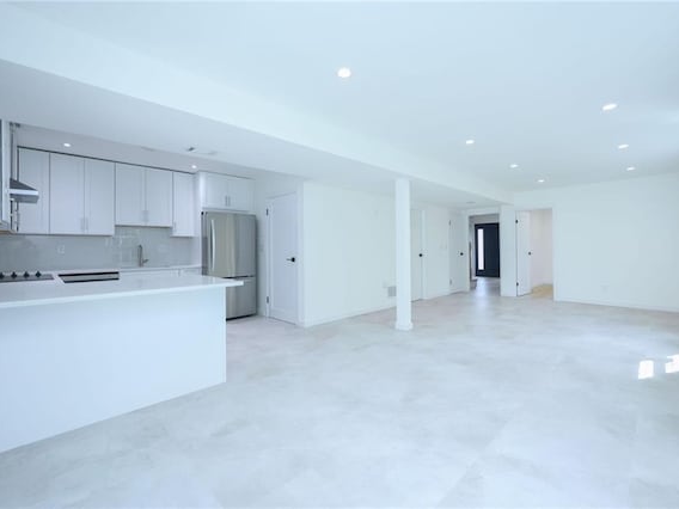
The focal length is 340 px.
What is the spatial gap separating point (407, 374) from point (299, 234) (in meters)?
2.69

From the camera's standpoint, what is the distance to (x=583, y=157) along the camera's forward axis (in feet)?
15.5

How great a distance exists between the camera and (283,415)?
2.40 m

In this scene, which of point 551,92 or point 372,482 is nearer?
point 372,482

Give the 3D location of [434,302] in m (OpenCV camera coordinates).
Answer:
(1.96, 1.00, 7.10)

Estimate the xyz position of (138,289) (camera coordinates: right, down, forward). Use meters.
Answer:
(-1.41, 0.25, 2.42)

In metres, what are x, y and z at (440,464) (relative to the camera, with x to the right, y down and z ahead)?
(0.54, 1.12, 1.83)

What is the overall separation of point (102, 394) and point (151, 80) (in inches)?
85.1

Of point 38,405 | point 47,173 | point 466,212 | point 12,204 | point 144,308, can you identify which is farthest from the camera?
point 466,212

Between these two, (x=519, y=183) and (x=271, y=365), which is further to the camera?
(x=519, y=183)

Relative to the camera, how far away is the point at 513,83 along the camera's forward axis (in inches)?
102

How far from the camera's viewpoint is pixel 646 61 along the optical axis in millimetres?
2299

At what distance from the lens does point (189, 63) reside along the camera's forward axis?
2306 mm

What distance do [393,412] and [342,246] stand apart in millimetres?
3484

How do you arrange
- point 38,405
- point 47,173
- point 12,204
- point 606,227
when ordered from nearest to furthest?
point 38,405
point 12,204
point 47,173
point 606,227

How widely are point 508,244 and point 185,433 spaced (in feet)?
24.9

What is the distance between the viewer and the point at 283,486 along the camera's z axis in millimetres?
1676

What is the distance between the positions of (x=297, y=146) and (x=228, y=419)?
2.32 m

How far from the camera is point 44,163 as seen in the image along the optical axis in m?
4.54

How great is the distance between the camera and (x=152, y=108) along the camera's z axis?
2337 millimetres

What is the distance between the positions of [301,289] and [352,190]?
74.9 inches

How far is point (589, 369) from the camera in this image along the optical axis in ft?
10.3

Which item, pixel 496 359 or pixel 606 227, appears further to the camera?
pixel 606 227
